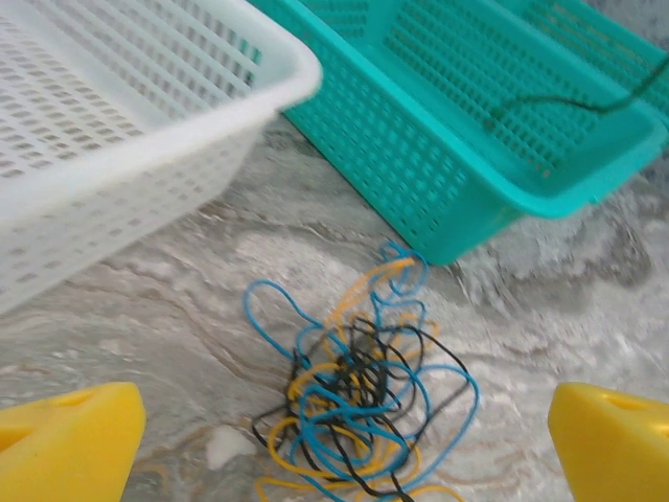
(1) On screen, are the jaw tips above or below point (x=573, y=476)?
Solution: The jaw tips appear above point (x=573, y=476) in the picture.
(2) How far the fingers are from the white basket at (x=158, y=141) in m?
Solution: Around 0.114 meters to the white basket at (x=158, y=141).
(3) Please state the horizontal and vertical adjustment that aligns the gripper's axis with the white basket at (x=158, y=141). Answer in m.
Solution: Move 0.068 meters left and 0.044 meters up.
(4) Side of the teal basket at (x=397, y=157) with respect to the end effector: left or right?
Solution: Right, that's it.
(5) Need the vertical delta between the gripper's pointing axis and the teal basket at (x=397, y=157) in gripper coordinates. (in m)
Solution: Move 0.012 meters up.
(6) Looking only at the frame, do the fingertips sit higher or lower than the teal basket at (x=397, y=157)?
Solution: The fingertips are lower in the frame.
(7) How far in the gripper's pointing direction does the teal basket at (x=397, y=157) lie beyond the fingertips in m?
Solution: 0.198 meters ahead.
